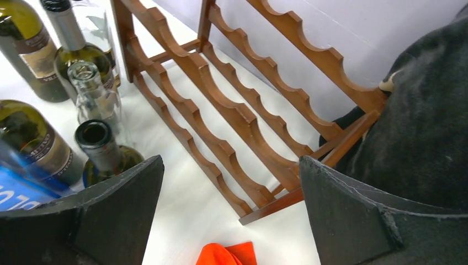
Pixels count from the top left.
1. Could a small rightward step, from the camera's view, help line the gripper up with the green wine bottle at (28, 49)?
no
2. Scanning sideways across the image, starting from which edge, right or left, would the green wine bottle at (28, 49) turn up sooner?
left
